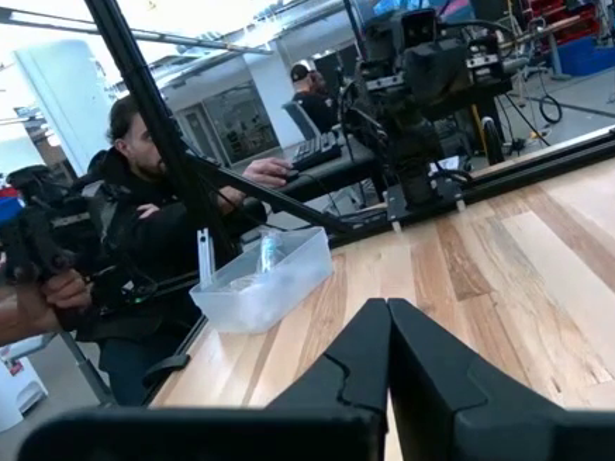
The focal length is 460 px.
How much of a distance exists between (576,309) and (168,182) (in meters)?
1.356

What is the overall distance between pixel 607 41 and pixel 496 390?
567.2 centimetres

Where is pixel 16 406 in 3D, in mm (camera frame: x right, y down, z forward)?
(-1672, 1020, 2743)

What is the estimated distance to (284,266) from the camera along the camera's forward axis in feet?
2.023

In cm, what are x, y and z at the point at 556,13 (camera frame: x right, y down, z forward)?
(251.2, -219.3, 442.7)

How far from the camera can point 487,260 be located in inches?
20.66

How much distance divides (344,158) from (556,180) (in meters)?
0.623

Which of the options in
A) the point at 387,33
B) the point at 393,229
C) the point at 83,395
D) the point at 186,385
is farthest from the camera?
the point at 83,395

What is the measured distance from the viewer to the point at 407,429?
0.270 feet

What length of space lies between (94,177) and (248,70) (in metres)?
3.949

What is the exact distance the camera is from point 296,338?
539 millimetres

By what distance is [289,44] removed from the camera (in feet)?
16.630

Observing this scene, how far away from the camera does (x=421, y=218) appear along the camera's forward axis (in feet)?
2.410

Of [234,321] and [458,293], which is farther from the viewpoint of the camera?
[234,321]

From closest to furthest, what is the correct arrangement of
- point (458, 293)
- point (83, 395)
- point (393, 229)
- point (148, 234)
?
point (458, 293) < point (393, 229) < point (148, 234) < point (83, 395)

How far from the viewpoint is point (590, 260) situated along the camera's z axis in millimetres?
436

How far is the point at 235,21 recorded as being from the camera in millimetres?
4959

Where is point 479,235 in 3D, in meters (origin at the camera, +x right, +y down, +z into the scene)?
(0.231, 0.007, 0.596)

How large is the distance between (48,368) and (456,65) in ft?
12.247

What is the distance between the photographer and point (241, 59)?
16.510ft

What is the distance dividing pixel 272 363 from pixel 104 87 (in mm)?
4680

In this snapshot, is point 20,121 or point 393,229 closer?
point 393,229
